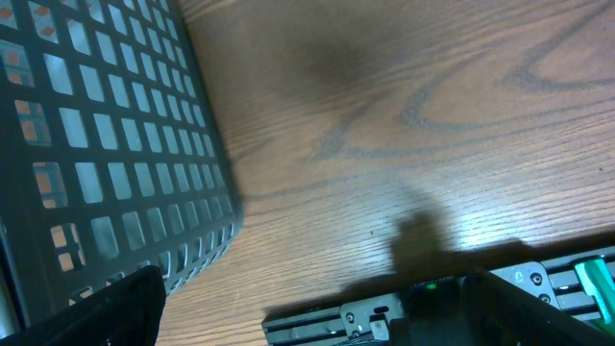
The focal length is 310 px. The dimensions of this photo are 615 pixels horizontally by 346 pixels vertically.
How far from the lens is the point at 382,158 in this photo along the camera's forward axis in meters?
0.347

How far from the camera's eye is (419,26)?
330 mm

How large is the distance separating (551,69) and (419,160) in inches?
5.89

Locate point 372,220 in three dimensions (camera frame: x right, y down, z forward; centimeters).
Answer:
(7.1, 5.3, 35.3)

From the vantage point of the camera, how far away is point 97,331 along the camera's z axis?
69mm

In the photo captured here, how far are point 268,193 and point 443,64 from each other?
24.3cm

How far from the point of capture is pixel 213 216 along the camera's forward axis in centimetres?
31.2

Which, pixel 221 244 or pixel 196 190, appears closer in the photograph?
pixel 196 190

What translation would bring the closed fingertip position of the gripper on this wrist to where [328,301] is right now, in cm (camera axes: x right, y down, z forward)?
(2.3, 11.9, 27.7)

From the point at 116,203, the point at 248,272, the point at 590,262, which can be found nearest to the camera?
the point at 116,203

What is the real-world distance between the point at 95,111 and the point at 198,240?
0.129 m

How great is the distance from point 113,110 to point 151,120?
0.129 ft

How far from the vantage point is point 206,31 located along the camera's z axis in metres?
0.397

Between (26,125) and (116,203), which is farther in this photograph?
(116,203)

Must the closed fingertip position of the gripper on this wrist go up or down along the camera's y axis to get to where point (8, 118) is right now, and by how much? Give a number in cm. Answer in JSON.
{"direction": "up", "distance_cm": 6.0}

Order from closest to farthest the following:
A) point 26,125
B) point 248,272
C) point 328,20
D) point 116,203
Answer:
point 26,125, point 116,203, point 328,20, point 248,272

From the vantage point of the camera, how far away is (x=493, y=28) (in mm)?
312

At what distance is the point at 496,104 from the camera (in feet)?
1.032

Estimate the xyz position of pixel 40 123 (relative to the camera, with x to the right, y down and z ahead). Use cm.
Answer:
(-14.3, -2.7, 16.3)

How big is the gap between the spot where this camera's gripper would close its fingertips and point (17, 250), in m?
0.131

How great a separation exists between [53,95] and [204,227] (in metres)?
0.155

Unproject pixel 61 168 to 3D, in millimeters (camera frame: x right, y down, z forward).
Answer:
(-135, -3, 167)

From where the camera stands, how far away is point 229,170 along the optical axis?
387mm

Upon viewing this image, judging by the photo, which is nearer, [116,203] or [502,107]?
[116,203]

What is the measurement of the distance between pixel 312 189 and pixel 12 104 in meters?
0.269

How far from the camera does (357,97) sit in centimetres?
35.0

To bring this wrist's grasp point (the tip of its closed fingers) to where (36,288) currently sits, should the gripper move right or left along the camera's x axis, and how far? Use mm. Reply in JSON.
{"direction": "left", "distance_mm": 120}
